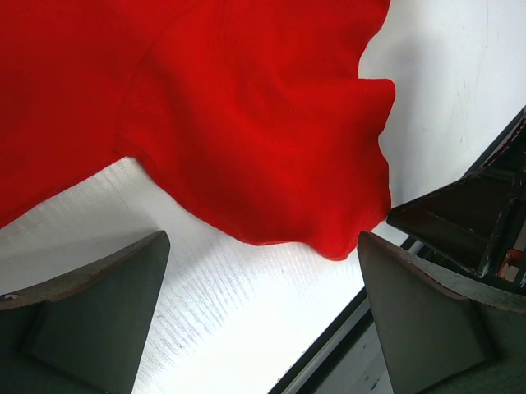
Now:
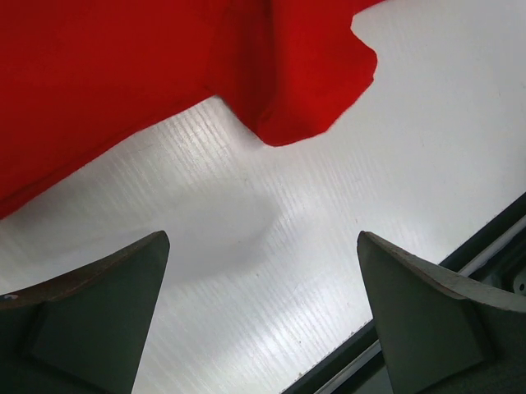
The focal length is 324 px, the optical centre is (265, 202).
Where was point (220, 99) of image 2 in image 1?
[131, 158]
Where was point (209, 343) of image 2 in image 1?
out of view
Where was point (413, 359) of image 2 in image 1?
on the gripper
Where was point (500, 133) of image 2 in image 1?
[406, 170]
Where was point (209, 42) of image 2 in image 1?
[116, 93]
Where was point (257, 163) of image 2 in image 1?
[178, 227]
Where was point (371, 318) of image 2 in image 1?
[295, 359]
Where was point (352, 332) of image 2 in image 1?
[278, 378]
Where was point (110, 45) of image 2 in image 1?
out of view
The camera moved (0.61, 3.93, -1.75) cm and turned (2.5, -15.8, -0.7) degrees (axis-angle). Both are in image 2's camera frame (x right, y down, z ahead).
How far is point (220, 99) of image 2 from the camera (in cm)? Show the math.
Same point in image 1: (131, 158)
Lens distortion: small
Without the rotation = (131, 158) rotated by (-2.5, 15.8, 0.7) degrees = (228, 174)
Parallax in y = 174 - 99 = 75 px
Pixels from centre = 174 - 202 = -28 px
Depth = (focal length * move down - pixels from centre * move ahead) / parallax = (324 * 3.93 - (-28) * (-1.75)) / 75 = (1273.32 - 49) / 75 = 1224.32 / 75 = 16.3 cm
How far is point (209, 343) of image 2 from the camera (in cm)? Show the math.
Same point in image 1: out of view, so can't triangulate
Estimated depth ~ 18.1 cm
